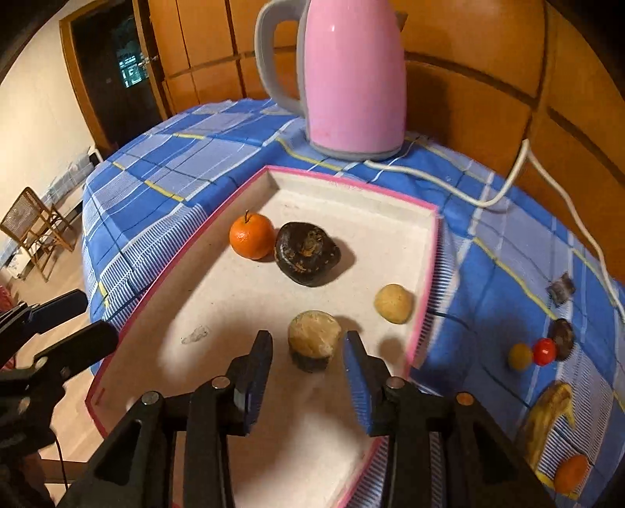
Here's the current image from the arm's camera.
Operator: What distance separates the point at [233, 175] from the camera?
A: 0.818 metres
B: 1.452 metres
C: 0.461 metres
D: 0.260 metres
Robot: D: 0.260 metres
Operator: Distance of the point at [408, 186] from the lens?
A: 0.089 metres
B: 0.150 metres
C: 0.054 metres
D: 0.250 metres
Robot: D: 0.250 metres
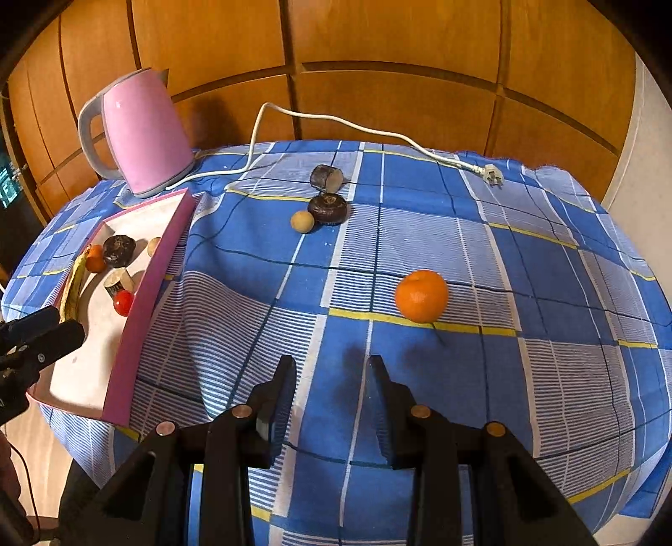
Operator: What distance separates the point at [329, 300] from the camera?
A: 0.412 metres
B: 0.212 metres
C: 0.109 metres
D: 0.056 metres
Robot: B: 0.212 metres
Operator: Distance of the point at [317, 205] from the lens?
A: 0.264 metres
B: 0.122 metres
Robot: A: 0.264 metres
